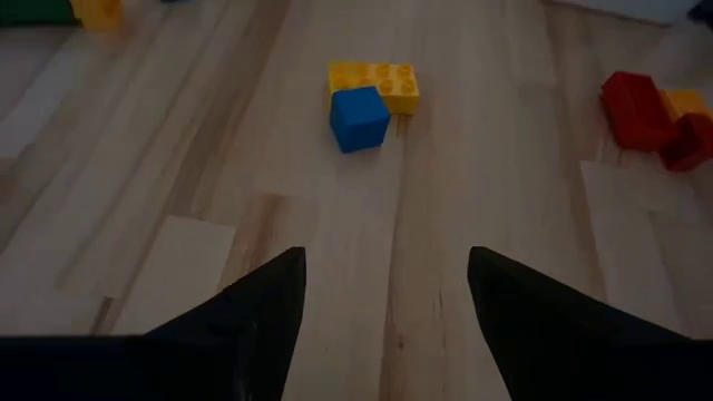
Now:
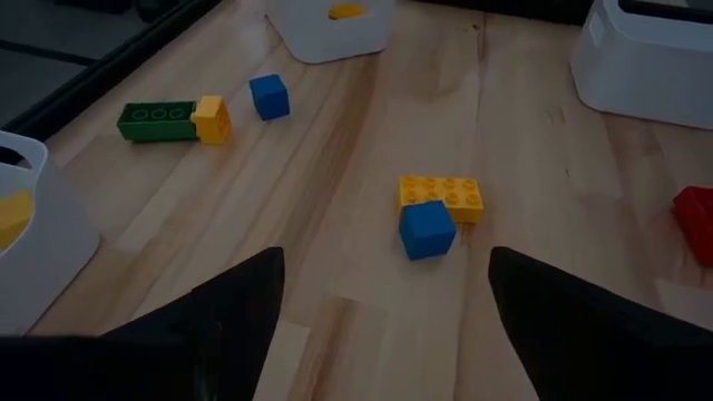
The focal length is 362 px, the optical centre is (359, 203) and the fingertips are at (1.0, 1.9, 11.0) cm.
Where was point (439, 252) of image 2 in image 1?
[373, 145]
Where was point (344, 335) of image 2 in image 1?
[274, 232]
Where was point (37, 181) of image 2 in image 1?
out of view
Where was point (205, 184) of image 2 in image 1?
[95, 79]
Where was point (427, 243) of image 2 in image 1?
[360, 134]
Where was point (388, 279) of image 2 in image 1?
[319, 172]
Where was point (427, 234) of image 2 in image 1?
[359, 123]
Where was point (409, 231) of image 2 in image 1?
[340, 120]
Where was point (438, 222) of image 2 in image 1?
[371, 108]
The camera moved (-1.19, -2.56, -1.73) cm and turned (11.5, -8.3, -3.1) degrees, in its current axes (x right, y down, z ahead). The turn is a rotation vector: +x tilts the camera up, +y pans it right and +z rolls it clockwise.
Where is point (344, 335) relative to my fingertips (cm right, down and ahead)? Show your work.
In image 1: (274, 232)
Lens distortion: small
Corrected for the turn = (274, 232) rotated by (-11.5, 8.3, 3.1) degrees = (323, 302)
Disparity in y = 302 - 335 = -33 px
Pixels from centre = 302 - 203 = 99 px
Depth = (focal length × move down - pixels from centre × move ahead) / disparity = (362 × (-2.56) - 99 × (-1.73)) / (-33) = (-926.72 - (-171.27)) / (-33) = -755.45 / (-33) = 22.9 cm
Right of the camera = (x - centre x) × depth / focal length = (344 - 359) × 22.9 / 362 = -0.9 cm
Down from the camera = (y - centre y) × depth / focal length = (335 - 203) × 22.9 / 362 = 8.4 cm
From the fingertips = (right, down, depth) - fingertips = (-0.9, 8.4, 22.9) - (1.0, 1.9, 11.0) = (-1.9, 6.5, 11.9) cm
Between the fingers? no
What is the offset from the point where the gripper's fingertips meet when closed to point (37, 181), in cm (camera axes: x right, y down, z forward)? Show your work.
In image 1: out of view, so can't triangulate
Depth ≈ 20.0 cm
Right of the camera ≈ -18.0 cm
Down from the camera ≈ -1.3 cm
From the fingertips = (right, down, depth) - fingertips = (-18.0, -1.3, 20.0) - (1.0, 1.9, 11.0) = (-19.0, -3.2, 9.0) cm
Between the fingers? no
